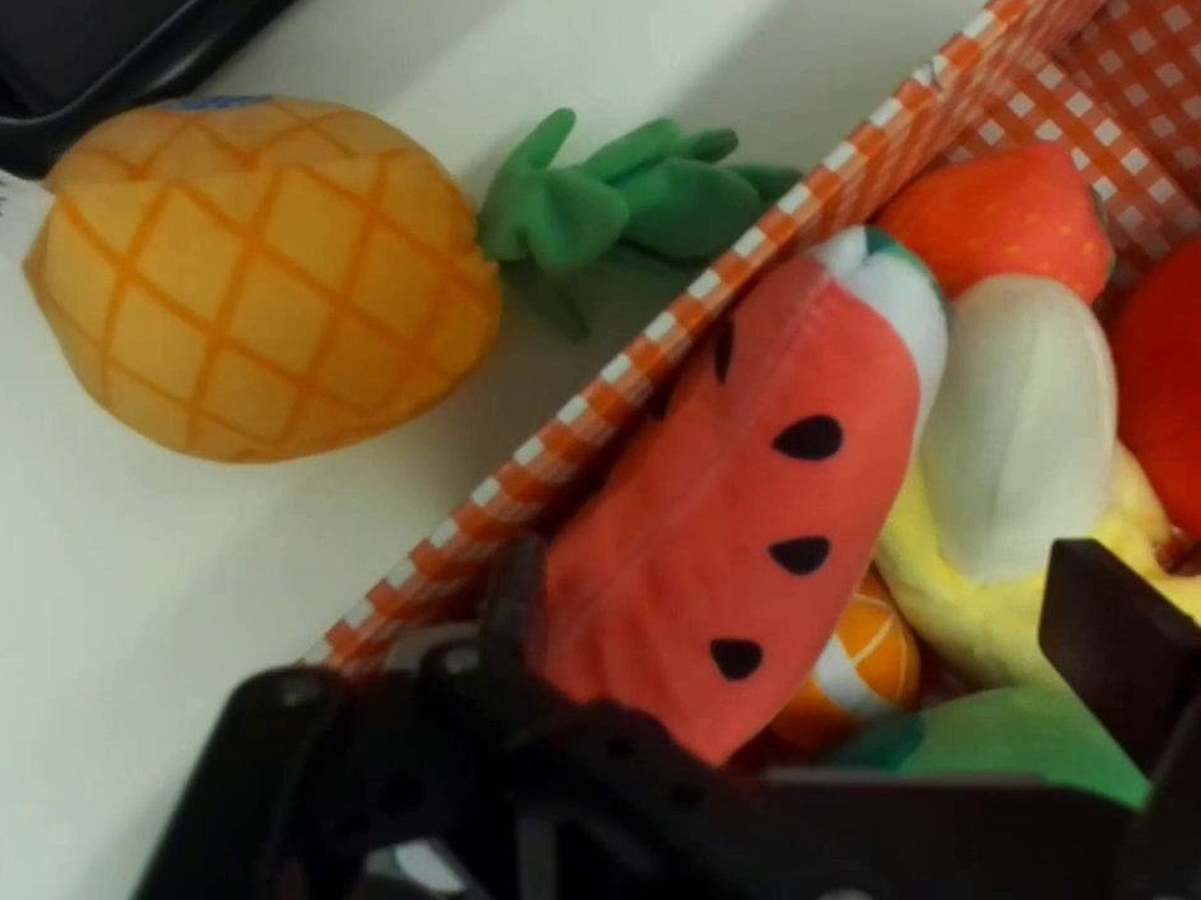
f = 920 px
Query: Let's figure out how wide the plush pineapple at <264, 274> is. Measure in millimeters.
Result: 87mm
